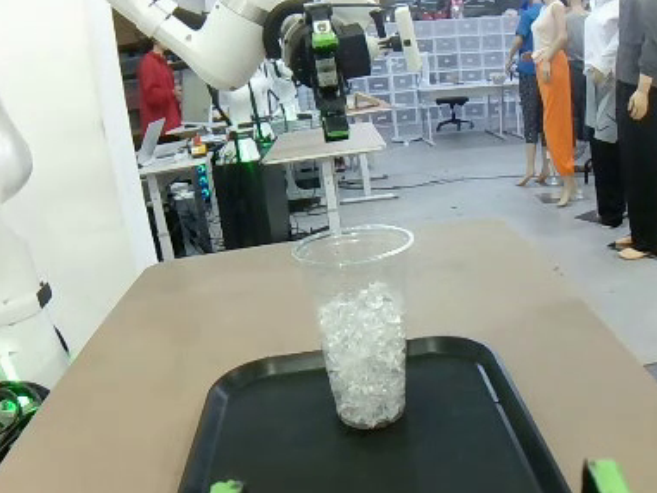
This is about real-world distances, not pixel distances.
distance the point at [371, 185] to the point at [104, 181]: 3.73 m
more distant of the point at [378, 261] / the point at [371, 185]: The point at [371, 185]
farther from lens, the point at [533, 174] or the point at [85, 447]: The point at [533, 174]
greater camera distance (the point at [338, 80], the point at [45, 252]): The point at [45, 252]
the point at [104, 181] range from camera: 1.87 m
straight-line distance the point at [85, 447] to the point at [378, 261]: 0.31 m
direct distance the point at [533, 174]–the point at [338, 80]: 4.56 m
